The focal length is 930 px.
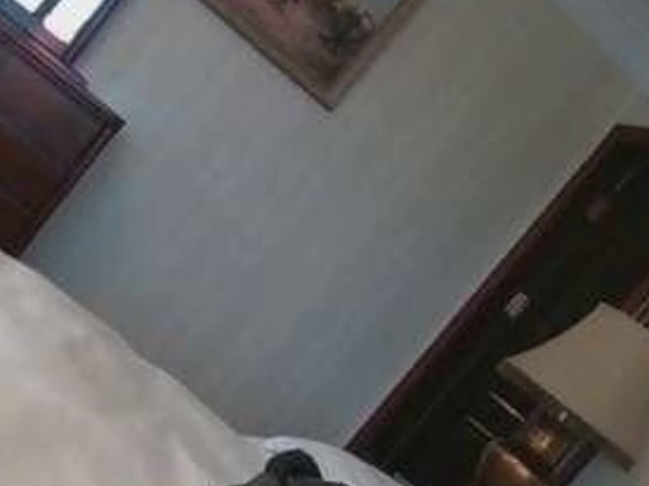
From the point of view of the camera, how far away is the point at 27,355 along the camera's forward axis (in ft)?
3.302

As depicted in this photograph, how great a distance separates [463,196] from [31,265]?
1675 mm

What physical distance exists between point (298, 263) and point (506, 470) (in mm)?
1344

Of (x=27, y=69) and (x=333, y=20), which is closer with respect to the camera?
(x=27, y=69)

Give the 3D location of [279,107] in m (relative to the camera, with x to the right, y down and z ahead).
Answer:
(-0.170, -0.498, 3.460)

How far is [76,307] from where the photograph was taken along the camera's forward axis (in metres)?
1.360

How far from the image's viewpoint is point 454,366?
12.067ft

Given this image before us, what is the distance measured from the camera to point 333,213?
3.596 meters

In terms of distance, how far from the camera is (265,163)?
3485mm

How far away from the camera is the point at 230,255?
351.6 centimetres

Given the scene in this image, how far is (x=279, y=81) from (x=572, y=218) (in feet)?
4.083

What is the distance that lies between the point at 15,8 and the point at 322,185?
1272mm

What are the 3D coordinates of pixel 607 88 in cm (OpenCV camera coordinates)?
(109.8, -60.1, 380.1)

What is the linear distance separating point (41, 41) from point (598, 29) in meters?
2.103

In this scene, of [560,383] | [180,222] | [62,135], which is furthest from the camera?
[180,222]

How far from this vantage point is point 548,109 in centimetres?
375.1

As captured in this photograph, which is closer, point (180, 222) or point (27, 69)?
point (27, 69)

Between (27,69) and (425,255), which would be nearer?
(27,69)

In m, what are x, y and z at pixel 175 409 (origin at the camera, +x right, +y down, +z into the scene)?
(-0.217, 0.243, 1.339)

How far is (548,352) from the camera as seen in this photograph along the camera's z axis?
8.322 ft

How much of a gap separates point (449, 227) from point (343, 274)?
1.516 feet

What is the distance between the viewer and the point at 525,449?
2529mm

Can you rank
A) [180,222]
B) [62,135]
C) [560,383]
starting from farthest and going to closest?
[180,222]
[62,135]
[560,383]
